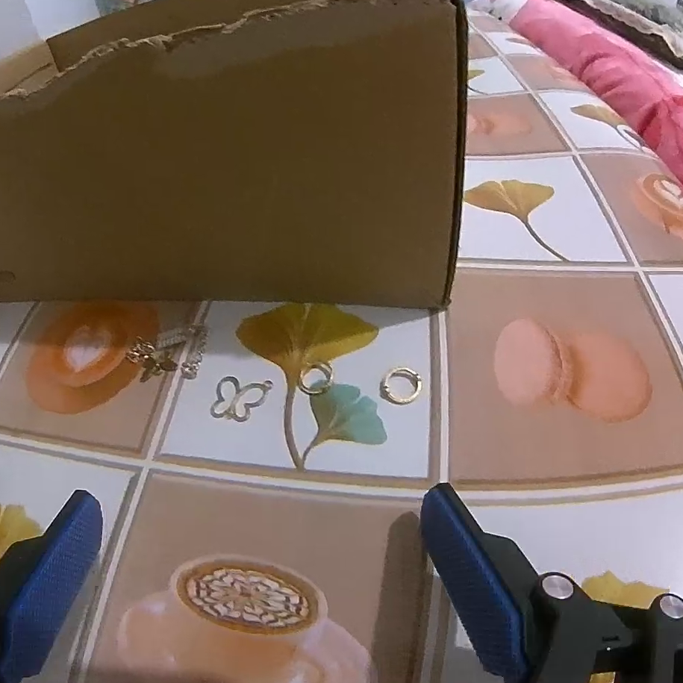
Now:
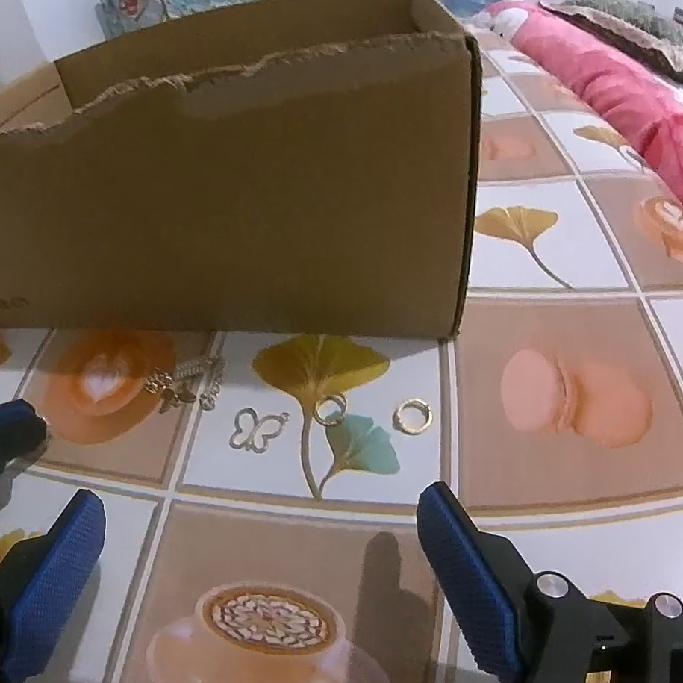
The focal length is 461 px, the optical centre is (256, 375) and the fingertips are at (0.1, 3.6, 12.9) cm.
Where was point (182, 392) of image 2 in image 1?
[163, 361]
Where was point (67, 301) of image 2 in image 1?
[52, 273]
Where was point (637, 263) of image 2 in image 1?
[635, 238]
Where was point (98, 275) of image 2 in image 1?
[83, 244]
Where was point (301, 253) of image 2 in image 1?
[287, 216]
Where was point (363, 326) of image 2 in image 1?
[350, 294]
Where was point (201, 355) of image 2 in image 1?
[185, 324]
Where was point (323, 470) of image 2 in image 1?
[306, 440]
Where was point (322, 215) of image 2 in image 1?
[307, 176]
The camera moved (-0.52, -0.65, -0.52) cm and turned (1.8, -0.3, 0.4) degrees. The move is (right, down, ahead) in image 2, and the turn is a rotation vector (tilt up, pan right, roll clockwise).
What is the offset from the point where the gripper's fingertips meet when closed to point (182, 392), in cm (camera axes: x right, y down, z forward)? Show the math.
In image 1: (163, 361)
Lens distortion: small
With the camera's turn undone = (163, 361) rotated by (-1.8, 0.3, -0.4) degrees = (166, 376)
Parallax in x = 166 - 182 = -16 px
Pixels from centre = 166 - 256 = -90 px
Depth = (focal length * move right - pixels from centre * move ahead) / parallax = (461 * (-0.52) - (-90) * (-0.52)) / (-16) = (-239.72 - 46.8) / (-16) = -286.52 / (-16) = 17.9 cm
Right of the camera = (x - centre x) * depth / focal length = (182 - 256) * 17.9 / 461 = -2.9 cm
Down from the camera = (y - centre y) * depth / focal length = (392 - 375) * 17.9 / 461 = 0.7 cm
From the fingertips = (right, down, depth) - fingertips = (-2.9, 0.7, 17.9) - (0.1, 3.6, 12.9) = (-3.0, -2.9, 5.0) cm
Between the fingers? no
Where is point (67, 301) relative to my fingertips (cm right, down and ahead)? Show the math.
In image 1: (52, 273)
Lens distortion: too large to triangulate
Estimated depth: about 20.3 cm
Right of the camera: about -9.0 cm
Down from the camera: about -3.5 cm
From the fingertips = (right, down, depth) - fingertips = (-9.0, -3.5, 20.3) - (0.1, 3.6, 12.9) = (-9.1, -7.1, 7.4) cm
Between the fingers? no
